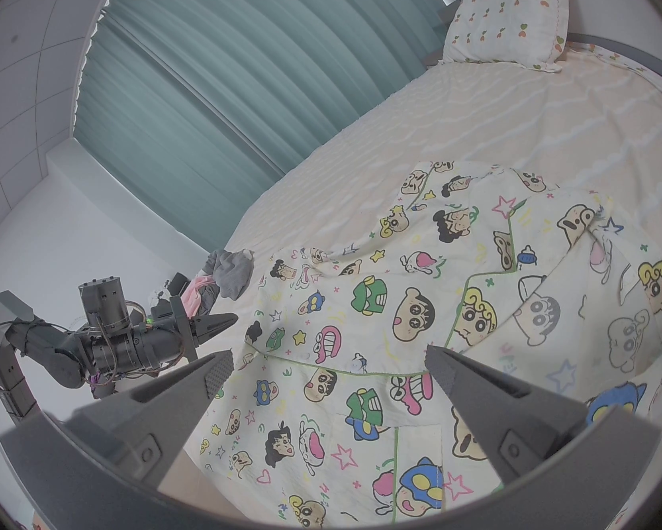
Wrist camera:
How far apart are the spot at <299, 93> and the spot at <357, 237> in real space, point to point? Approx. 134.2 cm
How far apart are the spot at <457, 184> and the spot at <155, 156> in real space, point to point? Approx. 242.9 cm
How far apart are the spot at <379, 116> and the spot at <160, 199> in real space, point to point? Approx. 242.0 cm
